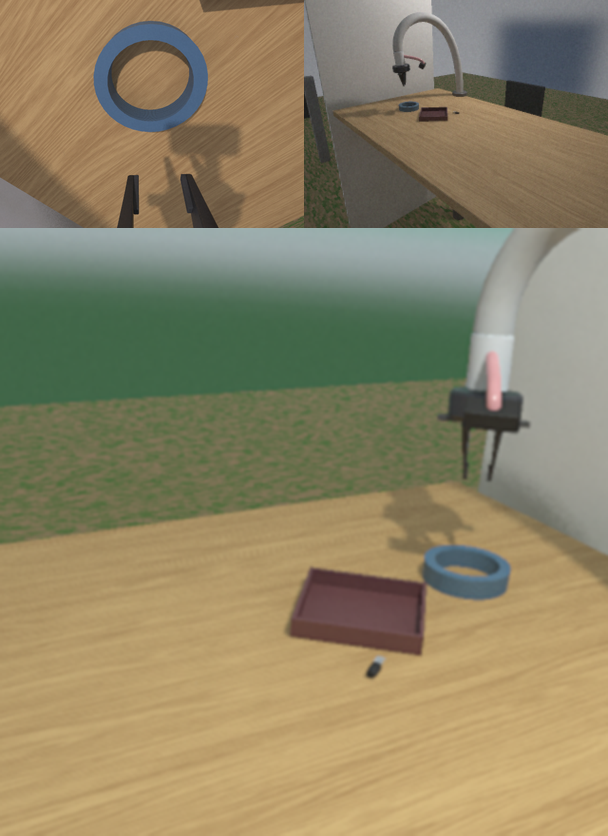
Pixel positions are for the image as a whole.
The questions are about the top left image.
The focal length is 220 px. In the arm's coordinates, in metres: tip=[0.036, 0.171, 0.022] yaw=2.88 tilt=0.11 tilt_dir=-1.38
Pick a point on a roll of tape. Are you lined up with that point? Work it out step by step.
Roll of tape: at (151, 116)
Going straight down, the gripper lands at: (154, 88)
Gap right in the picture: about -0.003 m
Gap up in the picture: about -0.025 m
Picture right, in the arm's axes = (cos(yaw), sin(yaw)) = (cos(2.88), sin(2.88)) = (-0.966, 0.259)
Picture up, in the arm's axes = (-sin(yaw), cos(yaw)) = (-0.259, -0.966)
Move = gap right * picture right + gap up * picture up = -0.003 * (-0.966, 0.259) + (-0.025) * (-0.259, -0.966) = (0.009, 0.023) m
New position = tip + move = (0.036, 0.171) + (0.009, 0.023) = (0.045, 0.194) m
Length of the move = sqrt(0.009^2 + 0.023^2) = 0.025 m
Lined up (within 0.02 m)? 0.025 >= 0.02, so no
